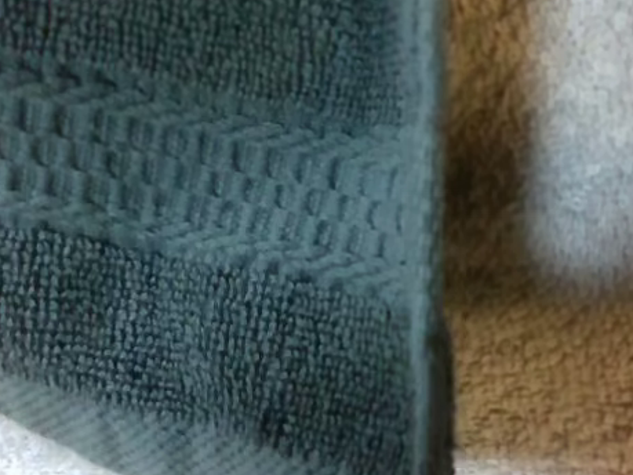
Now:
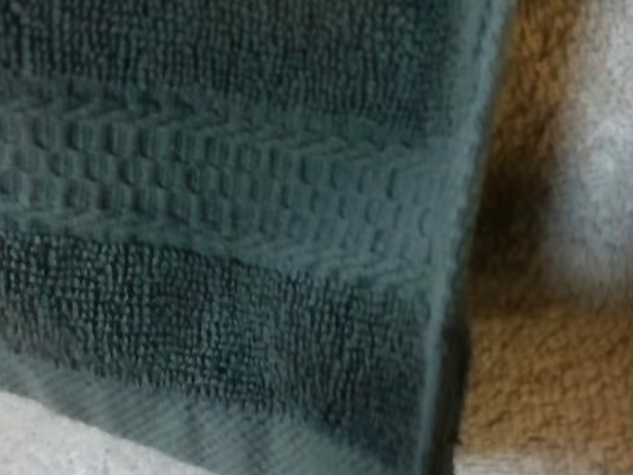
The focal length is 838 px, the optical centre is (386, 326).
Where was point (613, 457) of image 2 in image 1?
[573, 428]
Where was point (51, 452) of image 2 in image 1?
[5, 429]
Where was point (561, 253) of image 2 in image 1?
[522, 220]
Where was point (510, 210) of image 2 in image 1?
[468, 173]
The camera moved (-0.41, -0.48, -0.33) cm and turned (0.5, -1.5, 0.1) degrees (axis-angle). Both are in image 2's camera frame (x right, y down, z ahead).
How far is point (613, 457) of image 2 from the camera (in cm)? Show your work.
Same point in image 1: (573, 428)
Lens distortion: small
Corrected for the turn = (573, 428) rotated by (-0.5, 1.5, -0.1) degrees = (597, 436)
Parallax in y = 436 - 457 = -21 px
Pixels from centre = 436 - 326 = 110 px
Depth = (focal length * move down - pixels from centre * move ahead) / parallax = (838 * (-0.48) - 110 * (-0.33)) / (-21) = (-402.24 - (-36.3)) / (-21) = -365.94 / (-21) = 17.4 cm
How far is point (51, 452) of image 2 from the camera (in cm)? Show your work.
Same point in image 1: (5, 429)
Lens distortion: small
Corrected for the turn = (5, 429) rotated by (-0.5, 1.5, -0.1) degrees = (31, 436)
Parallax in x = 31 - 51 = -20 px
Pixels from centre = 31 - 386 = -355 px
Depth = (focal length * move right - pixels from centre * move ahead) / parallax = (838 * (-0.41) - (-355) * (-0.33)) / (-20) = (-343.58 - 117.15) / (-20) = -460.73 / (-20) = 23.0 cm
